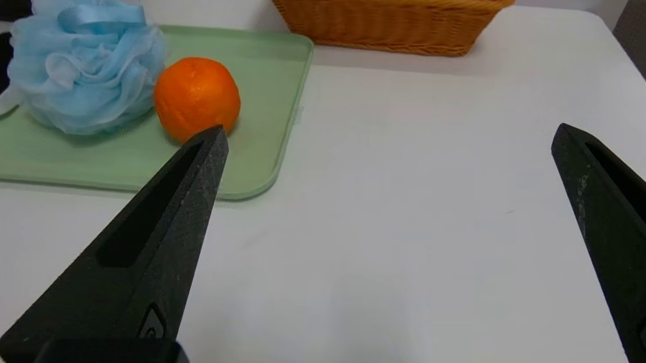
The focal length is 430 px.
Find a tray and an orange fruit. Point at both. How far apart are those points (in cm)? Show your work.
Tray: pixel (4, 148), depth ≈ 39.0 cm
Orange fruit: pixel (195, 90), depth ≈ 35.4 cm
Difference across the image ≈ 19.8 cm
Depth difference = 39.0 − 35.4 = 3.6 cm
Distance = √(difference across the image² + depth difference²) = √(19.8² + 3.6²) = 20.1 cm
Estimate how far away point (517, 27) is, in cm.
59.2
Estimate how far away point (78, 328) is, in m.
0.060
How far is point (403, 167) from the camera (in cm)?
39.0
